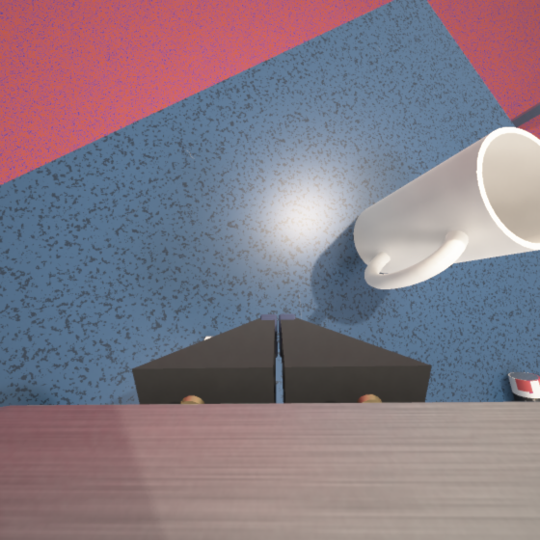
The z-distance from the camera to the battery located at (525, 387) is 0.21 m.
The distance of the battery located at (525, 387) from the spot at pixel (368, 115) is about 0.29 m.
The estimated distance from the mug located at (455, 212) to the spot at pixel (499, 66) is 2.68 m.
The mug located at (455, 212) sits 0.12 m from the camera.
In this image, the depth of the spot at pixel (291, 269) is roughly 0.19 m.
